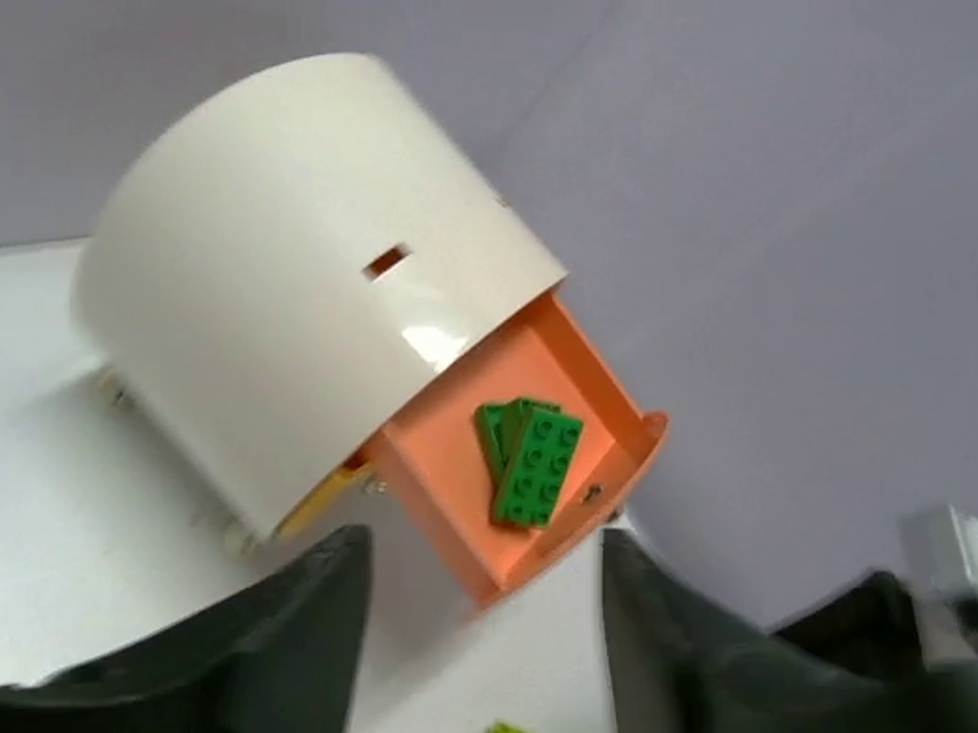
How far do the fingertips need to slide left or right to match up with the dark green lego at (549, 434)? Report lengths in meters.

right by 0.025

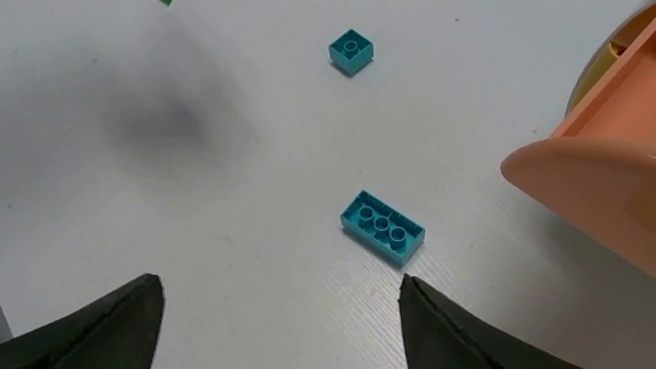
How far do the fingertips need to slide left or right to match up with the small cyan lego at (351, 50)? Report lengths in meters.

right by 0.052

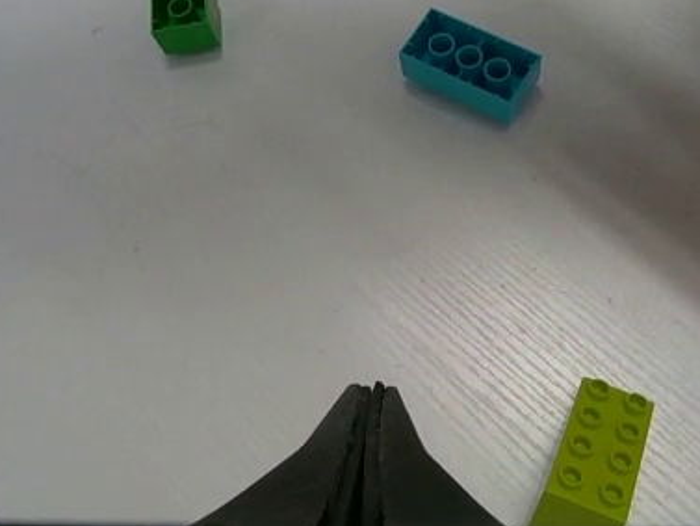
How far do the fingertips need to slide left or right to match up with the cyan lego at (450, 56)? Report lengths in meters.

right by 0.028

